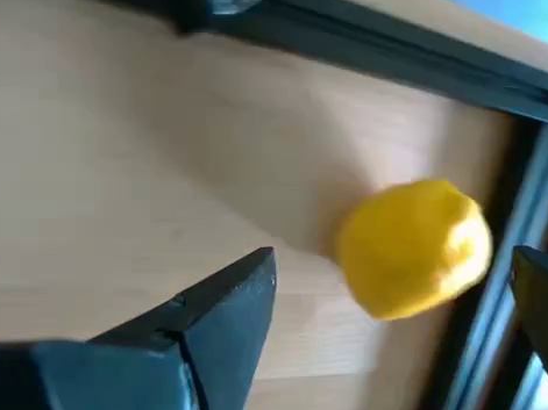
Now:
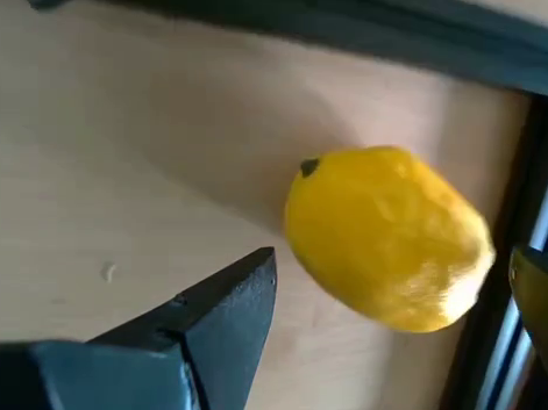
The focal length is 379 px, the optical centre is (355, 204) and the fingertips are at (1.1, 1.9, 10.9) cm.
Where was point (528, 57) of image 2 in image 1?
[510, 86]
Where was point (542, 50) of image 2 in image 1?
[521, 82]
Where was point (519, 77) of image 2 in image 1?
[503, 102]
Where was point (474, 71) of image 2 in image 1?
[470, 96]
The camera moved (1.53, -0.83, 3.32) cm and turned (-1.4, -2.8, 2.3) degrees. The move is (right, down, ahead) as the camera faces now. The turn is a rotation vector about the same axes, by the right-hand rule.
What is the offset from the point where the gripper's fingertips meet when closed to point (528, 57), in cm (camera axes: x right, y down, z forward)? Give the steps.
Match in image 1: (510, 86)
Lens distortion: small, but the point shifts too little to triangulate reliably
Depth ≈ 12.0 cm
Right of the camera = (x − centre x) × depth ÷ focal length = (528 − 355) × 12.0 ÷ 379 = 5.5 cm
Down from the camera = (y − centre y) × depth ÷ focal length = (57 − 204) × 12.0 ÷ 379 = -4.7 cm
From the fingertips = (right, down, depth) − fingertips = (5.5, -4.7, 12.0) − (1.1, 1.9, 10.9) = (4.4, -6.6, 1.1) cm
Between the fingers? no
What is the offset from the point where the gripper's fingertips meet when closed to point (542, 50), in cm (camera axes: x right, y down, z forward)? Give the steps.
Match in image 1: (521, 82)
Lens distortion: small
Corrected for the turn = (521, 82) rotated by (1.4, 2.8, -2.3) degrees = (540, 62)
Shift in y = 62 − 50 = 12 px
Pixels from centre = 62 − 204 = -142 px
Depth = (focal length × move down − pixels from centre × move ahead) ÷ shift = (379 × (-0.83) − (-142) × 3.32) ÷ 12 = (-314.57 − (-471.44)) ÷ 12 = 156.87 ÷ 12 = 13.1 cm
Right of the camera = (x − centre x) × depth ÷ focal length = (542 − 355) × 13.1 ÷ 379 = 6.5 cm
Down from the camera = (y − centre y) × depth ÷ focal length = (50 − 204) × 13.1 ÷ 379 = -5.3 cm
From the fingertips = (right, down, depth) − fingertips = (6.5, -5.3, 13.1) − (1.1, 1.9, 10.9) = (5.4, -7.2, 2.2) cm
Between the fingers? no
